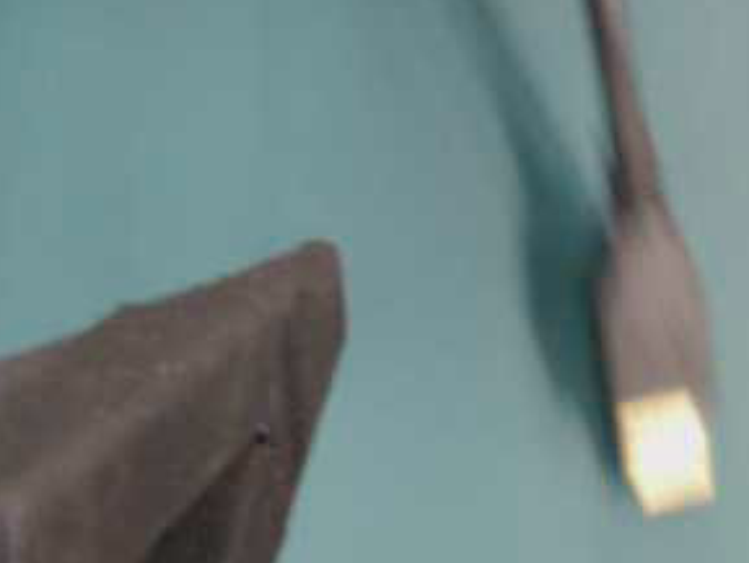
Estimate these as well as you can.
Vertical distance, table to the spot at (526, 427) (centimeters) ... 0.0
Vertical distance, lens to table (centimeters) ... 24.6
